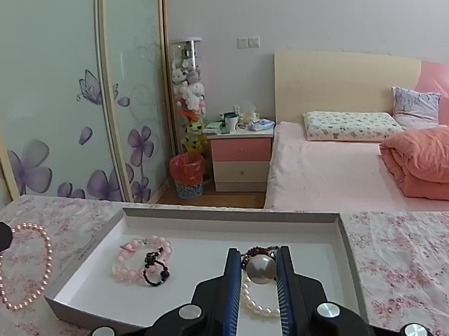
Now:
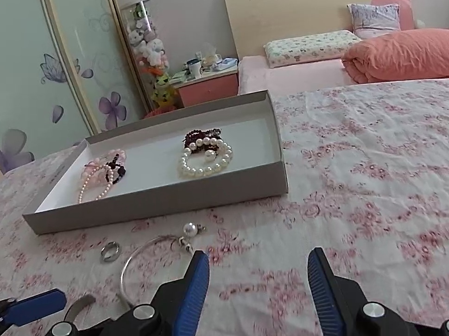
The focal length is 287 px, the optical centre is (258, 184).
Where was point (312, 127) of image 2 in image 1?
[380, 269]
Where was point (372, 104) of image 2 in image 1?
[435, 244]
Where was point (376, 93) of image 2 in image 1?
[438, 228]
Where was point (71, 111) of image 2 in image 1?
[99, 137]
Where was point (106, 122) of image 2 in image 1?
[132, 156]
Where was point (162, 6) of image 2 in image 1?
[210, 49]
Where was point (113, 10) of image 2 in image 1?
[162, 42]
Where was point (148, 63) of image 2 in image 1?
[185, 105]
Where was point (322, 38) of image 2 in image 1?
[362, 118]
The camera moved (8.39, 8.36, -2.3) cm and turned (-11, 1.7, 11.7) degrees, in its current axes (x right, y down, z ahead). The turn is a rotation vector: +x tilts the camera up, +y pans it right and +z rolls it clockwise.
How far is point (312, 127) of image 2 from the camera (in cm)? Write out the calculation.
In image 1: (380, 269)
Lens distortion: too large to triangulate
Estimated depth ≈ 35.8 cm
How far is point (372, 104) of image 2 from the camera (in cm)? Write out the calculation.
In image 1: (435, 244)
Lens distortion: too large to triangulate
Estimated depth ≈ 38.5 cm
